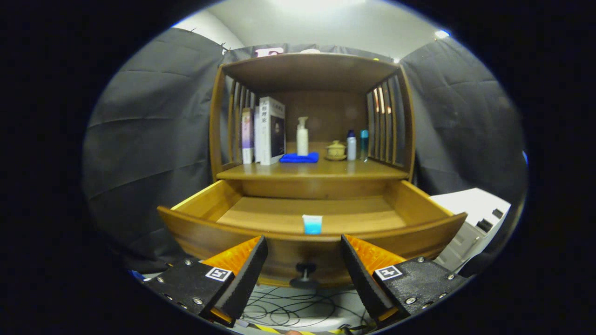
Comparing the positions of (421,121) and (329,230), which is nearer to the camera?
(329,230)

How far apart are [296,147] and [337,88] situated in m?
0.367

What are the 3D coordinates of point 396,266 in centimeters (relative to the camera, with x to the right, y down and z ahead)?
(6.2, 7.0, 6.7)

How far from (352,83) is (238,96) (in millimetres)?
442

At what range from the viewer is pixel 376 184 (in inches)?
17.66

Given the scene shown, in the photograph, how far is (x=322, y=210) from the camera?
40.2 cm

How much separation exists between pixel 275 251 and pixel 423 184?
1.256 m

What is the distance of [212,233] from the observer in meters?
0.156

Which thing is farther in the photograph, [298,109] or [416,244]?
[298,109]

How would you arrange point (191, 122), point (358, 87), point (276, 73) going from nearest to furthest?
1. point (276, 73)
2. point (358, 87)
3. point (191, 122)

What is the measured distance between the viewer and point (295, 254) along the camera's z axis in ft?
0.485

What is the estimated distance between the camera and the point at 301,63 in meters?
0.339

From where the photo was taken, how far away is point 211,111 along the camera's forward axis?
31.8 cm

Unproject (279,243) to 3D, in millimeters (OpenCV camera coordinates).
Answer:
(-24, 84, 144)

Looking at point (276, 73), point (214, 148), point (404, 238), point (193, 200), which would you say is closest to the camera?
point (404, 238)

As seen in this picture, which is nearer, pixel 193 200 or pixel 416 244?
pixel 416 244

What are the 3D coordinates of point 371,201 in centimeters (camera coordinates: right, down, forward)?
(21.2, 9.8, 43.0)

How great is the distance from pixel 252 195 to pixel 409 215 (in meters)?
0.472

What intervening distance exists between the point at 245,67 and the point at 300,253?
0.533 m

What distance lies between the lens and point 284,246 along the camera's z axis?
0.477ft

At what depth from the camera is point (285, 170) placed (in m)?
0.430

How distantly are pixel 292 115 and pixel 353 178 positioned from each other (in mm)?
463

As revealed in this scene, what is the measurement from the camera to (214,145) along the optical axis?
1.140 feet
